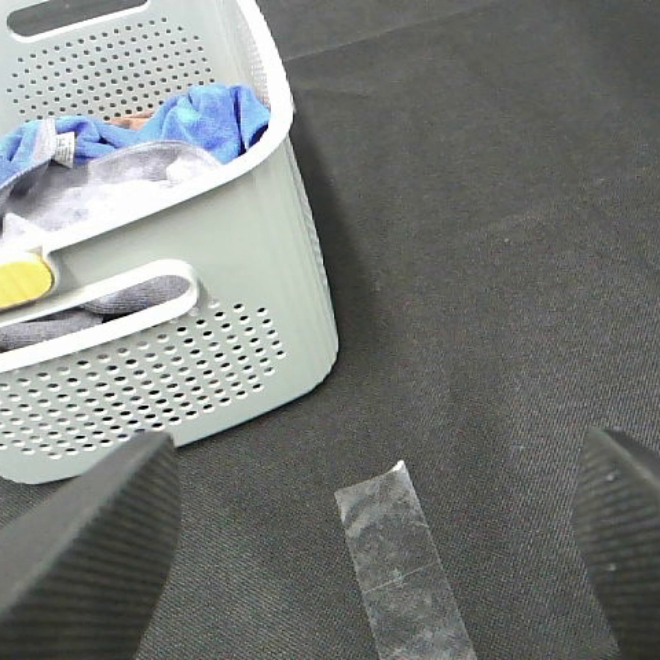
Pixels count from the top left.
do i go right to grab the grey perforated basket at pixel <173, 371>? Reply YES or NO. NO
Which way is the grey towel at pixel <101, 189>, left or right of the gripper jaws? Left
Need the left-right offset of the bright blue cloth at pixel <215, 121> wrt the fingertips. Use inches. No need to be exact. Left: 5 inches
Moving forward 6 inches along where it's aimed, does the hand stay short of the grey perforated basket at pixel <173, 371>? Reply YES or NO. YES
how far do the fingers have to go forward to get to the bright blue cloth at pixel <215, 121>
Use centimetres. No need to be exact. 43 centimetres
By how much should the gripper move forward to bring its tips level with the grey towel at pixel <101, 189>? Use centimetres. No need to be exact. 37 centimetres
